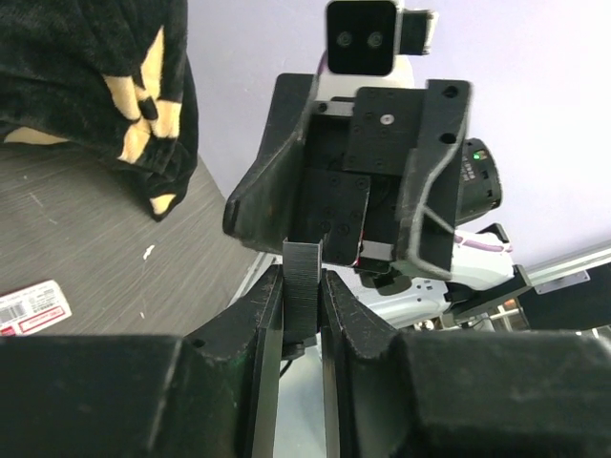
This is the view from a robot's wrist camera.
A straight line from the surface at (x=563, y=342) to the surface at (x=49, y=179) would be 484 mm long.
The vector from the surface at (x=270, y=405) to the surface at (x=51, y=223) has a length of 394 mm.
Behind the surface at (x=20, y=187), at a greater camera distance, sits the surface at (x=568, y=274), by 433 mm.
The surface at (x=51, y=223) has a depth from the camera of 388 mm.
The real-world distance between the surface at (x=20, y=187) and the surface at (x=568, y=274) is approximately 971 mm.
